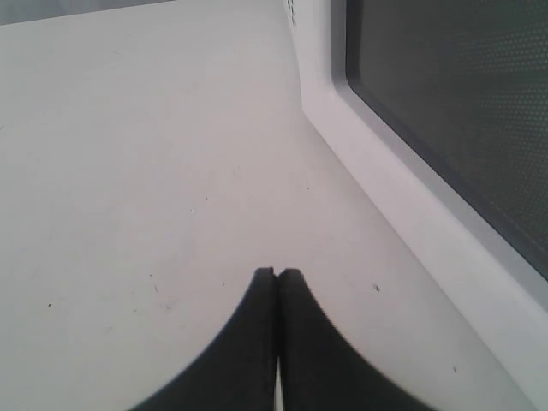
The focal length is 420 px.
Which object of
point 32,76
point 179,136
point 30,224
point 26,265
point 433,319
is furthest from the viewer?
point 32,76

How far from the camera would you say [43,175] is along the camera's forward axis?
0.374m

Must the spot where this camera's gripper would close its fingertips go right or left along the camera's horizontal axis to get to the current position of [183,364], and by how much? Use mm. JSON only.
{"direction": "left", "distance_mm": 51}

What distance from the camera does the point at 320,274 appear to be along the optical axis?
10.74 inches

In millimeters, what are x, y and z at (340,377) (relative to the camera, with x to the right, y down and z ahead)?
(11, 30, 68)

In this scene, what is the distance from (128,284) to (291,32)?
38.0 cm

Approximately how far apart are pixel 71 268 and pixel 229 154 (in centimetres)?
15.4

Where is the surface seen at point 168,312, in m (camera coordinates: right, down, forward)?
(-0.065, 0.078, 0.263)

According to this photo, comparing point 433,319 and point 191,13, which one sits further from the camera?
point 191,13

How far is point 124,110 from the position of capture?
44.0 cm

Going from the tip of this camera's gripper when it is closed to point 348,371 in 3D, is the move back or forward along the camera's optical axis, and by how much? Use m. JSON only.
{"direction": "back", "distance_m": 0.050}

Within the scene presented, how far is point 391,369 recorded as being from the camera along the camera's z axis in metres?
0.225

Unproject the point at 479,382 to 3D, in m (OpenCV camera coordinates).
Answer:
(0.105, 0.100, 0.216)

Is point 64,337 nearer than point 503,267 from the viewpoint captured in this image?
No

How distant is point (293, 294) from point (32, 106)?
46.5cm

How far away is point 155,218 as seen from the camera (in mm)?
324

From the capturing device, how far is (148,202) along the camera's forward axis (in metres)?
0.338

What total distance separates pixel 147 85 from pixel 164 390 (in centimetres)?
45.2

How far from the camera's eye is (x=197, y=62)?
502 mm

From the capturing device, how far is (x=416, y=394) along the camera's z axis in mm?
215

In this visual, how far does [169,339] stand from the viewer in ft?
0.819

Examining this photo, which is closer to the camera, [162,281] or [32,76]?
[162,281]

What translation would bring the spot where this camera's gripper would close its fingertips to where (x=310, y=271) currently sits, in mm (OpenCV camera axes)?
(23, 23, 156)

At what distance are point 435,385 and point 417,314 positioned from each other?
40 millimetres

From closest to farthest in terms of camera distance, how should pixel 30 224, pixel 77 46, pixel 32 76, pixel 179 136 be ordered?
pixel 30 224 → pixel 179 136 → pixel 32 76 → pixel 77 46

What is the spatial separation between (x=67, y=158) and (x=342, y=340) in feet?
1.228

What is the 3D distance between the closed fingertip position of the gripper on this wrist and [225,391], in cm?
5.7
